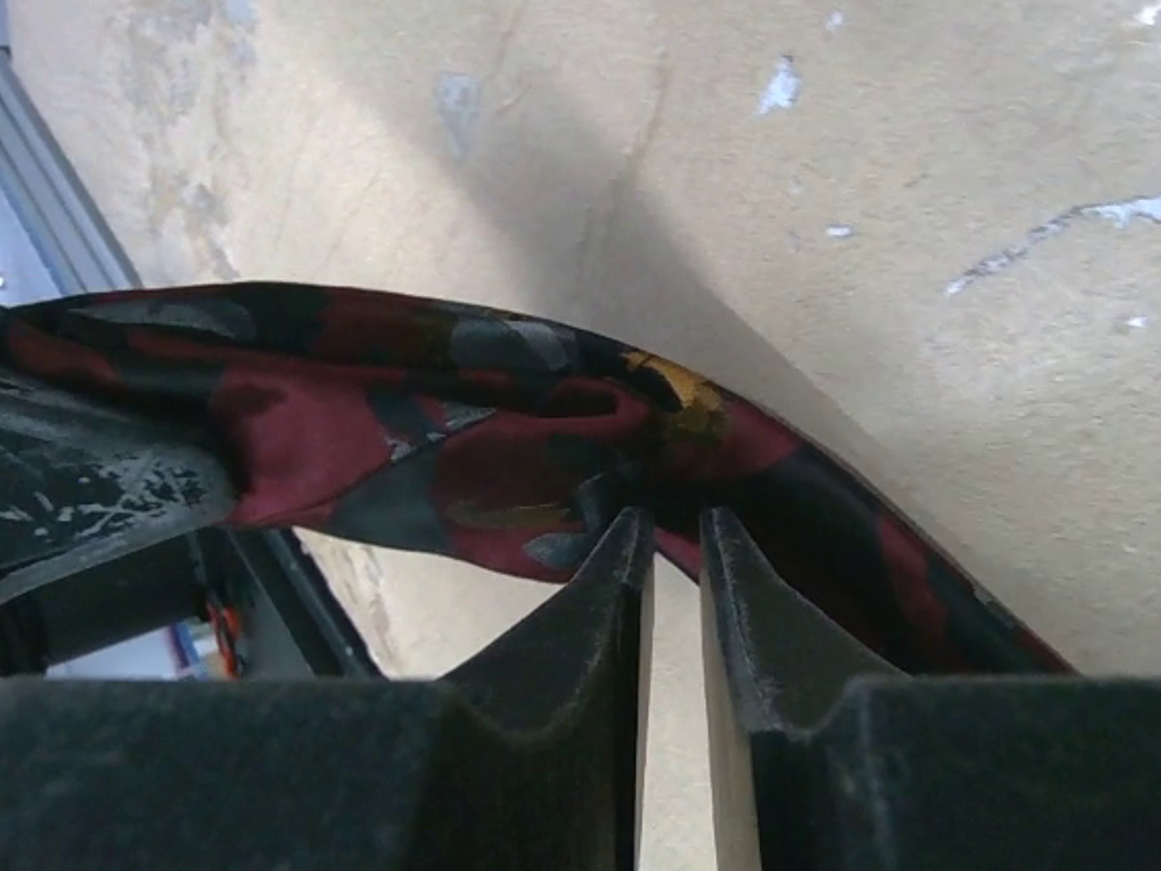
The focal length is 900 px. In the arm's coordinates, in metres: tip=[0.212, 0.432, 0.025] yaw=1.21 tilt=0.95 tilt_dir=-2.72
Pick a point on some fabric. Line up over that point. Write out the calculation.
Fabric: pixel (453, 429)
Spot straight below the gripper: (726, 505)
Error right in the picture ≈ -0.013 m
Error up in the picture ≈ 0.021 m
Picture right, in the arm's axes = (cos(yaw), sin(yaw)) = (cos(1.21), sin(1.21)) = (0.353, 0.936)
Picture up, in the arm's axes = (-sin(yaw), cos(yaw)) = (-0.936, 0.353)
Move = error right × picture right + error up × picture up = -0.013 × (0.353, 0.936) + 0.021 × (-0.936, 0.353) = (-0.024, -0.005) m
Goal = tip + move = (0.212, 0.432) + (-0.024, -0.005) = (0.188, 0.427) m
Length of the move = √((-0.024)² + (-0.005)²) = 0.025 m
Lined up before the move (within 0.02 m)? 0.025 ≥ 0.02, so no
